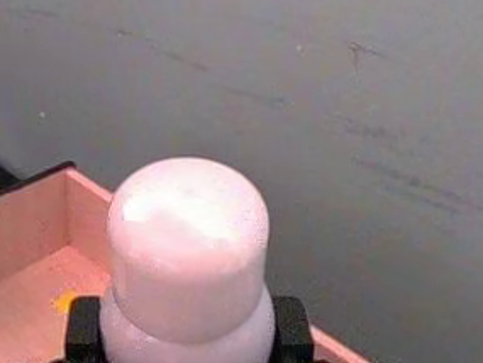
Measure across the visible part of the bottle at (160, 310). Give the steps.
Actual size ≈ 3.7 cm
Edges: (100, 313), (269, 306)
Apparent size = √((269 − 100)² + (313 − 306)²) = 169 px
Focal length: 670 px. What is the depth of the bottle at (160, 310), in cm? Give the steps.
Distance from the camera = focal length × actual size ÷ apparent size = 670 × 3.7 ÷ 169 = 14.7 cm
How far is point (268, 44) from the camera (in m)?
0.37
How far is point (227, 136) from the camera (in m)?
0.41
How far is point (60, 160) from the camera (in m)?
0.57
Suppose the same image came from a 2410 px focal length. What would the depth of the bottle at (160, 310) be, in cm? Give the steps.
Distance from the camera = focal length × actual size ÷ apparent size = 2410 × 3.7 ÷ 169 = 52.8 cm
